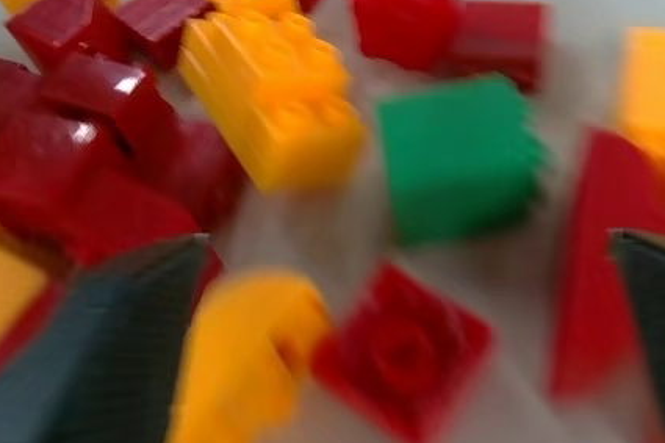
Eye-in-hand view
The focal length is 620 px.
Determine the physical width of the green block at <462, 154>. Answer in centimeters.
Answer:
3.8 cm
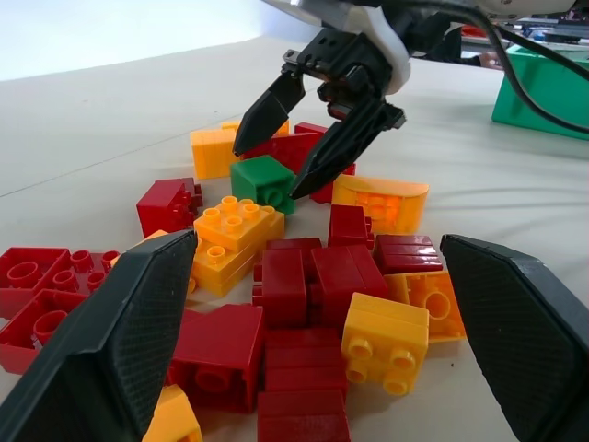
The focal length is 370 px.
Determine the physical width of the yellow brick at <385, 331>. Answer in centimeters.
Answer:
3.0 cm
